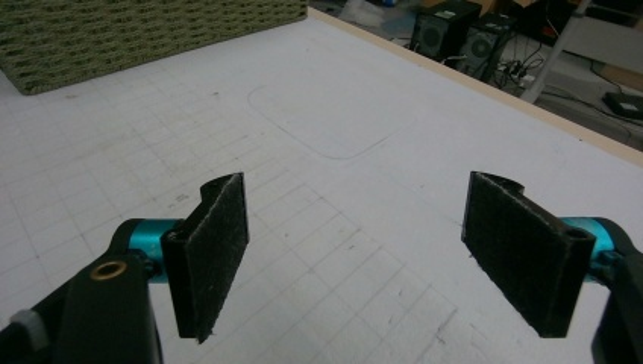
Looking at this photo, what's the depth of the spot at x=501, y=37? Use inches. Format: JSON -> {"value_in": 58.4}
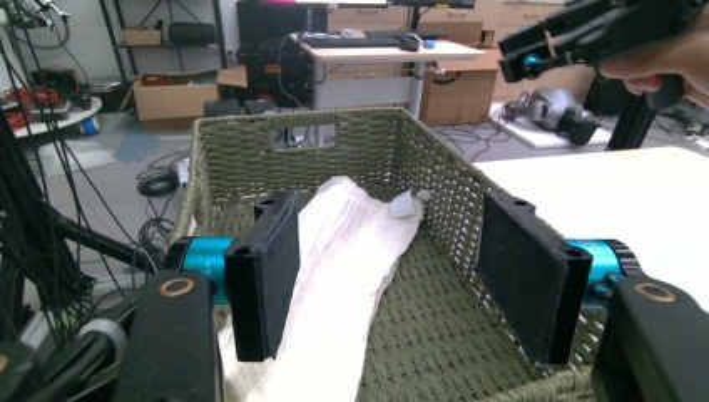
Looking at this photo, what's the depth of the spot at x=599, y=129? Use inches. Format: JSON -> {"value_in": 101.1}
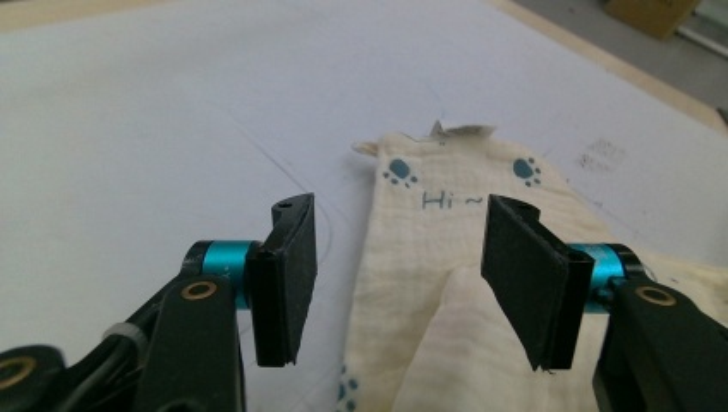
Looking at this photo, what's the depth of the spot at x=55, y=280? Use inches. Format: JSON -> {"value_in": 5.4}
